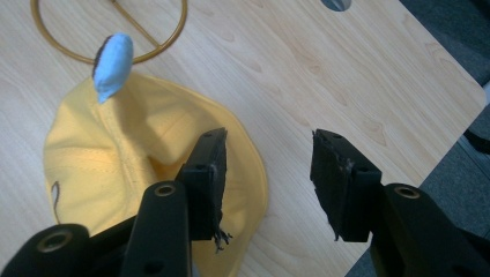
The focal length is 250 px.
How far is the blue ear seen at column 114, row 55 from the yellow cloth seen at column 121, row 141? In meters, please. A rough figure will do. Roughly 0.05 meters.
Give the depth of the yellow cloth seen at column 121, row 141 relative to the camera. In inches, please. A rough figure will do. The camera is 5 inches from the yellow cloth seen at column 121, row 141.
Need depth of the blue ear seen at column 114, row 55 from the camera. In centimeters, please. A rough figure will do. I'd say 13 centimeters.
